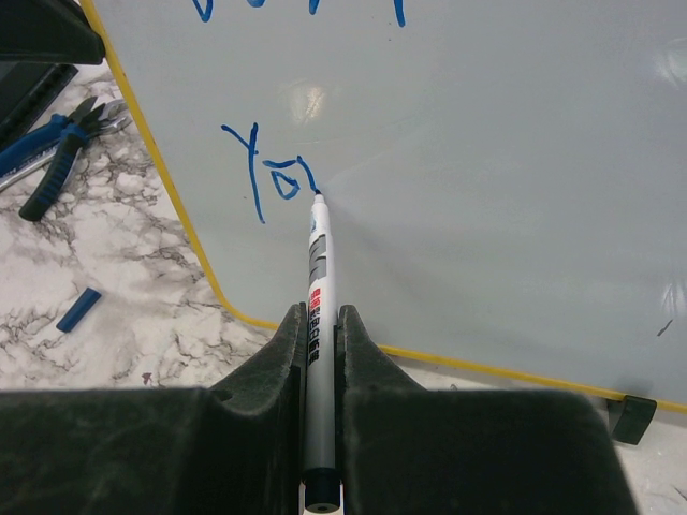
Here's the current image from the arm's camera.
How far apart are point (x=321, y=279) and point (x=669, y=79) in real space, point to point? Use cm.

12

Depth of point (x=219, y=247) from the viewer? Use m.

0.25

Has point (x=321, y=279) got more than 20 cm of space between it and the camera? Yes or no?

No

